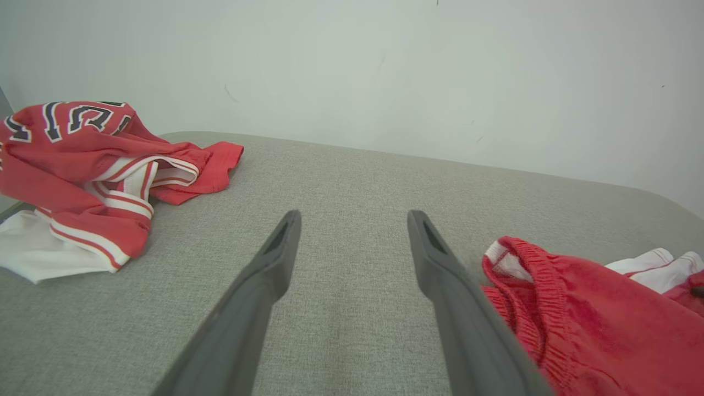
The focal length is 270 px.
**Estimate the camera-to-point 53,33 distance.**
19.4 inches

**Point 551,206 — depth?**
14.0 inches

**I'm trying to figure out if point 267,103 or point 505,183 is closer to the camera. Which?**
point 505,183

